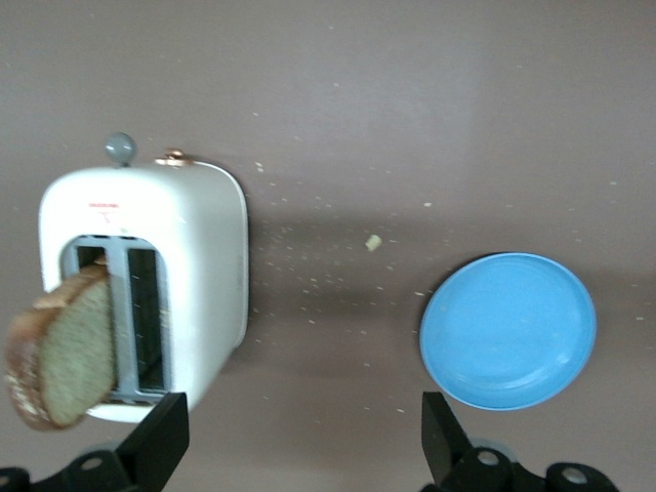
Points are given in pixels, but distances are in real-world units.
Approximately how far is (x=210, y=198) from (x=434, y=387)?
358 millimetres

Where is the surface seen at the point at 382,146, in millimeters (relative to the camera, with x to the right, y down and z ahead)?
(57, -115, 437)

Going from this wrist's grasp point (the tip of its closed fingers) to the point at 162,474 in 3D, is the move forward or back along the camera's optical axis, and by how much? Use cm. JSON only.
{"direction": "back", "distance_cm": 3.6}

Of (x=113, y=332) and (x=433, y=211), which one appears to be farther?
(x=433, y=211)

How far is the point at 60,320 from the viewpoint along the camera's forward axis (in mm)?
269

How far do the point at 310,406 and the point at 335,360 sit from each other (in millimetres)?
75

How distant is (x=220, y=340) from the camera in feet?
1.270

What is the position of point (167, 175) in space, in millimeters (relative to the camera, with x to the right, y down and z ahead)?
(-133, -60, 320)

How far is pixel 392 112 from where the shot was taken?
1.405 feet

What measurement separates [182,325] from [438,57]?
363mm

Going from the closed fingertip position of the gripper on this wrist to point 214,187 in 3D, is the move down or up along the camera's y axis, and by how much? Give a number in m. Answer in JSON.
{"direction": "up", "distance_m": 0.122}

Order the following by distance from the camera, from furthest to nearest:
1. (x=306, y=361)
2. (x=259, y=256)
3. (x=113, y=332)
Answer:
(x=306, y=361)
(x=259, y=256)
(x=113, y=332)

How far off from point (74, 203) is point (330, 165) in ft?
0.818

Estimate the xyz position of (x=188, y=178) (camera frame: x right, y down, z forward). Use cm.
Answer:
(-12.4, -6.2, 34.4)

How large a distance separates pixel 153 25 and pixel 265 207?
225 mm

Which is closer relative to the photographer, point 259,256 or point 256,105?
point 256,105

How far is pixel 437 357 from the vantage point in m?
0.479

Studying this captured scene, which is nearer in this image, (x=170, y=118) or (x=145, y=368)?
(x=145, y=368)

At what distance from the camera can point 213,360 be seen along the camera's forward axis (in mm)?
369

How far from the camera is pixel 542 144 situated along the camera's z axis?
1.409 feet

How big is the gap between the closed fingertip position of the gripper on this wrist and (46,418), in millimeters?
212

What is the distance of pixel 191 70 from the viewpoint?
1.398 feet

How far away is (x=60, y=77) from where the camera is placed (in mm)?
433

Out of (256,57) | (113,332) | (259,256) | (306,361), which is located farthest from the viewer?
(306,361)

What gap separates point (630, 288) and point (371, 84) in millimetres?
384

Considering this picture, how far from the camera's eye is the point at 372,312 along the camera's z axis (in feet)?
1.583

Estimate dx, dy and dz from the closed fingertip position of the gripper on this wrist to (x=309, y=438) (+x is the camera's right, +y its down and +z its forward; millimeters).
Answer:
(-20, 189, 364)
